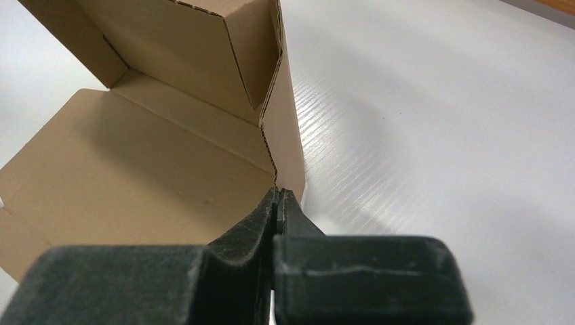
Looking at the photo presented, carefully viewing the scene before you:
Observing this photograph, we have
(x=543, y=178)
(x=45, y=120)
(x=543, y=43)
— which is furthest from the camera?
(x=45, y=120)

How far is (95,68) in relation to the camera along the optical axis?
0.251 metres

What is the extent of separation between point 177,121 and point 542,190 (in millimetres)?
283

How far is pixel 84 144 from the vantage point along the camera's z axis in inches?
10.22

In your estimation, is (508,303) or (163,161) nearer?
(508,303)

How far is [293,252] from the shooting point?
3.3 centimetres

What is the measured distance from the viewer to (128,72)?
0.280 metres

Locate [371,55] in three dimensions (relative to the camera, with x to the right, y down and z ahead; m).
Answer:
(0.071, -0.094, 0.263)

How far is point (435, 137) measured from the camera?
225mm

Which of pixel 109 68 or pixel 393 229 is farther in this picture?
pixel 109 68

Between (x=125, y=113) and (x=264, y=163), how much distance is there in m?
0.143

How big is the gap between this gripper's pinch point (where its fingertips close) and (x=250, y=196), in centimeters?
7.9

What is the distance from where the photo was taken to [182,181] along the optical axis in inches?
9.23

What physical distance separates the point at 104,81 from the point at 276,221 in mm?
252

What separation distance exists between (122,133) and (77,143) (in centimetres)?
4.3

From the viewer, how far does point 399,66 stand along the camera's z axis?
0.835 ft

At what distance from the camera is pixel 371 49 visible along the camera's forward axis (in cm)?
26.5

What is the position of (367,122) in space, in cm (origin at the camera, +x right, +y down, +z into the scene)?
(6.0, -3.1, 23.7)

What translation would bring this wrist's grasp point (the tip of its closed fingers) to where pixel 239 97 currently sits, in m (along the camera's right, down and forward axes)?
(-0.032, -0.064, 0.062)

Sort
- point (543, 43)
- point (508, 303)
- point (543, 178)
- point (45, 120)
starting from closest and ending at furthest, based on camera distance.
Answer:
point (508, 303) → point (543, 178) → point (543, 43) → point (45, 120)

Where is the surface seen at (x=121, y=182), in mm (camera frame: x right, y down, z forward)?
(-141, 18, 241)

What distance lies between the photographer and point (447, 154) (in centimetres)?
21.9

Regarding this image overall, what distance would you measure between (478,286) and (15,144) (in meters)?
0.395

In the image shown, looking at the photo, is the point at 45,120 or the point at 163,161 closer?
the point at 163,161

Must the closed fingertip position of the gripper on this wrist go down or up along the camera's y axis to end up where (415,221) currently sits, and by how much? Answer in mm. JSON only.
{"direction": "down", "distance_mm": 23}

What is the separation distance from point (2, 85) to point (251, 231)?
0.372m

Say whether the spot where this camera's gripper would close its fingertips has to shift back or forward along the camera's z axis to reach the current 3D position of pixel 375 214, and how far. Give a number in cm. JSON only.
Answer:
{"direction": "forward", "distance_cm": 5.9}
